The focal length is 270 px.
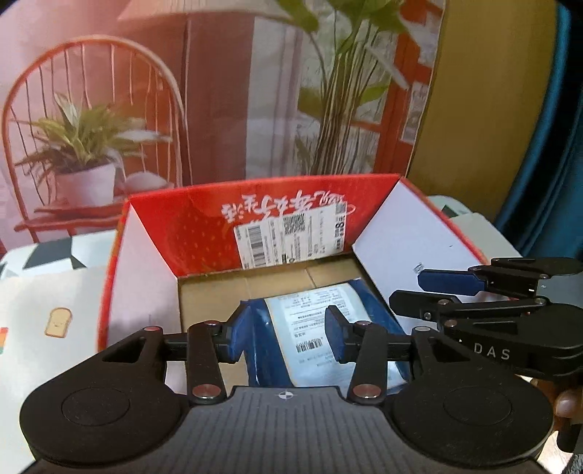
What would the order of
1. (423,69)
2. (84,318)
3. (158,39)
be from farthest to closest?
(423,69) > (158,39) > (84,318)

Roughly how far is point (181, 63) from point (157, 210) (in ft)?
0.95

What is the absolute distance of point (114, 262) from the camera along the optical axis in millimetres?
169

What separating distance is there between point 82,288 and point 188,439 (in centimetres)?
35.6

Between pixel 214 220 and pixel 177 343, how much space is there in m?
0.19

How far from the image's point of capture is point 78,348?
226 mm

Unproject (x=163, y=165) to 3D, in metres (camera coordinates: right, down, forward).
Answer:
(-0.236, -0.153, 0.467)

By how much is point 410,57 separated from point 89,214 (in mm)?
749

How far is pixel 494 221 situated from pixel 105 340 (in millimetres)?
814

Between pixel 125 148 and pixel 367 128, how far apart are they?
1.580ft

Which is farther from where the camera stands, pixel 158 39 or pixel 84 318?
pixel 158 39

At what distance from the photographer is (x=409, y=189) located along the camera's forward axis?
0.29 meters

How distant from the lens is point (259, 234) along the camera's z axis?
0.30m

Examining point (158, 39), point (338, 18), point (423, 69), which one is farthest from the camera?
point (423, 69)

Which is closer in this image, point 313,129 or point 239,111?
point 239,111

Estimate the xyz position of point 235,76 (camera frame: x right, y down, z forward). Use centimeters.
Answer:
(-8.7, -28.8, 39.3)

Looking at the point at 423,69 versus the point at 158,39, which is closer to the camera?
the point at 158,39

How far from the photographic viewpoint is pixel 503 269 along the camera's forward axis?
0.15m

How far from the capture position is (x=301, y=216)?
297mm

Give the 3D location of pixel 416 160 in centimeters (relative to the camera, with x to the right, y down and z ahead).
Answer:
(32.2, -21.1, 59.9)

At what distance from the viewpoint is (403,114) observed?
20.16 inches

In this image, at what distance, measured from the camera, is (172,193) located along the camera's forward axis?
236 mm

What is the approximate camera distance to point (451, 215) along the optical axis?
1.672 feet
